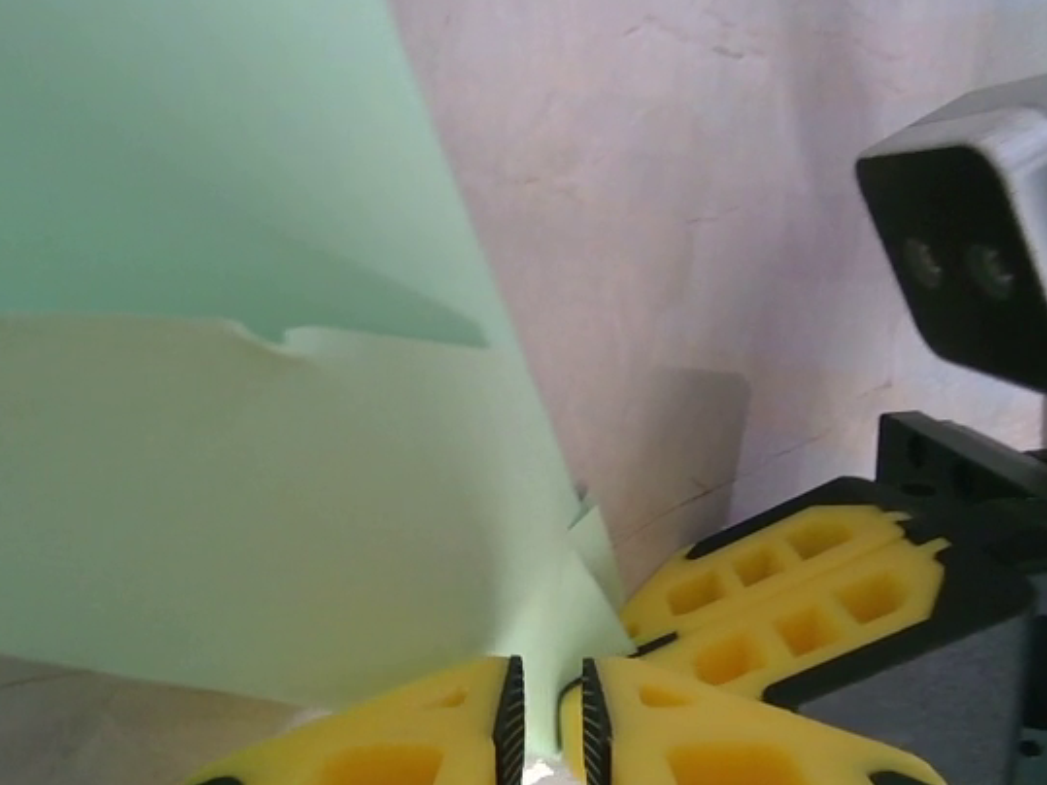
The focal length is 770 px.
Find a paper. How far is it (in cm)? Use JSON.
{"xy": [317, 519], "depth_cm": 8.6}
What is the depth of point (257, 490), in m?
0.080
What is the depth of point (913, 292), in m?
0.137
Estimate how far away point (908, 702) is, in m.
0.100
